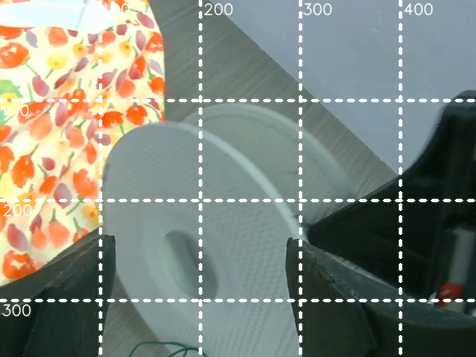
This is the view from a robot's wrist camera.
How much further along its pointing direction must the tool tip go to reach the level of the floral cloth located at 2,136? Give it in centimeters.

25.5cm from the fingertips.

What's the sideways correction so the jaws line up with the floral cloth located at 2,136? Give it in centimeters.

Looks like 23.3cm left.

